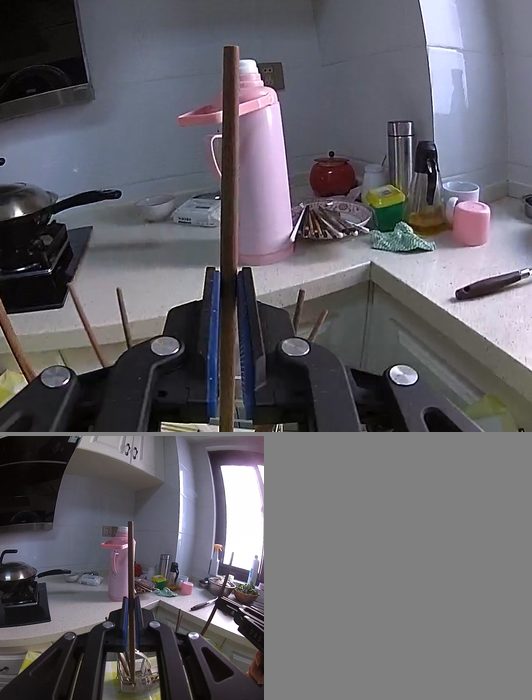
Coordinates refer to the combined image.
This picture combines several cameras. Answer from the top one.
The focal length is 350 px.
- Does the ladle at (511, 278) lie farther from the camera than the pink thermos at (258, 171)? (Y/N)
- N
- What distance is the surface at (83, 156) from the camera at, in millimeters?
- 956 millimeters
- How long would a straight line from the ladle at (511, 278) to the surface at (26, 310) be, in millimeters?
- 830 millimeters
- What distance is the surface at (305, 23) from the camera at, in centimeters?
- 106 centimeters
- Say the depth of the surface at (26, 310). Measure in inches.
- 20 inches
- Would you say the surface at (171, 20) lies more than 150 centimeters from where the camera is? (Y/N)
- N
